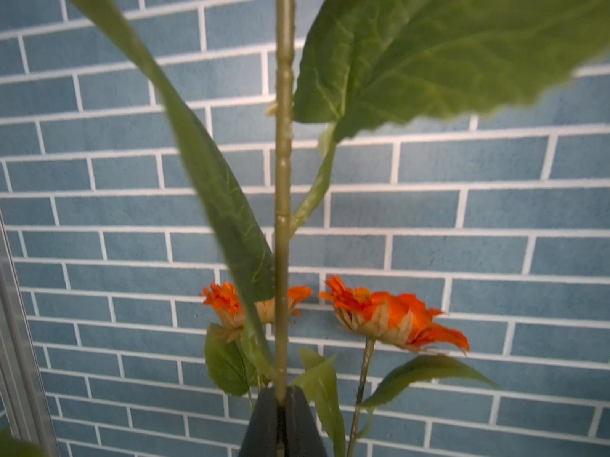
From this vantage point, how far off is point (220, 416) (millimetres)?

321 millimetres

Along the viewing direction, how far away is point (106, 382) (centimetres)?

33.3 centimetres

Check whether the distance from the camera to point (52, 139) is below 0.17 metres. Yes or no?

no

